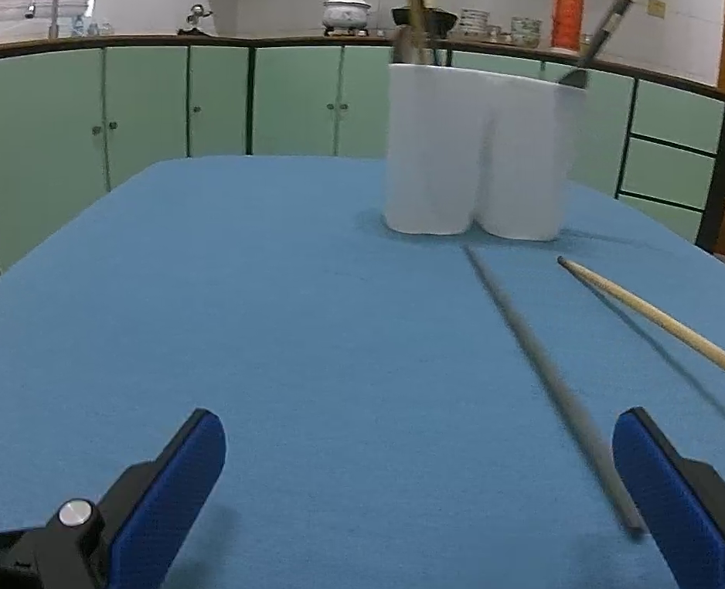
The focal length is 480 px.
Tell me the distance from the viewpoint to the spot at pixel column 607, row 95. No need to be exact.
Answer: 150 cm
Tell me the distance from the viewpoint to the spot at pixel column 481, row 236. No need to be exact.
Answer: 35 cm
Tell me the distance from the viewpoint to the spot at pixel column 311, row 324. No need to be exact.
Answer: 22 cm
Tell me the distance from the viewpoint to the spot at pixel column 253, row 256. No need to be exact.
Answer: 30 cm
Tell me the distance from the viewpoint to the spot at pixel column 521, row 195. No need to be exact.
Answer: 34 cm
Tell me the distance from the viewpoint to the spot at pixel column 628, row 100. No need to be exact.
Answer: 147 cm
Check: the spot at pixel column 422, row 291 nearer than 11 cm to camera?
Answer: nope
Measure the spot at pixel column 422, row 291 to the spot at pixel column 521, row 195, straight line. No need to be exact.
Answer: 14 cm
